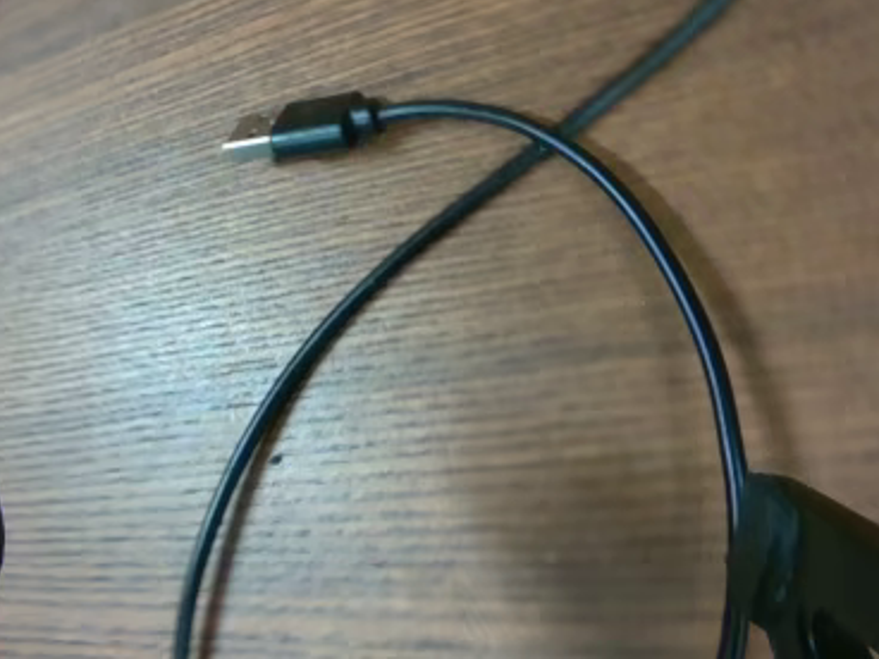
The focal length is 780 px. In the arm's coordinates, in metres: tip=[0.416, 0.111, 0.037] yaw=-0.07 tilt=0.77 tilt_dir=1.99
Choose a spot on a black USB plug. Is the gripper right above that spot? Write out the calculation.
Black USB plug: at (330, 122)
Going straight down, the gripper lands at: (494, 480)
Gap right in the image: about -0.031 m
Gap up in the image: about 0.070 m
Image right, in the arm's axes = (cos(yaw), sin(yaw)) = (cos(-0.07), sin(-0.07)) = (0.998, -0.070)
Image up, in the arm's axes = (-sin(yaw), cos(yaw)) = (0.070, 0.998)
Move = gap right * image right + gap up * image up = -0.031 * (0.998, -0.070) + 0.070 * (0.070, 0.998) = (-0.026, 0.072) m
Goal = tip + move = (0.416, 0.111) + (-0.026, 0.072) = (0.390, 0.183) m
Distance to move = sqrt((-0.026)^2 + 0.072^2) = 0.077 m
Lined up (within 0.02 m)? 0.077 >= 0.02, so no
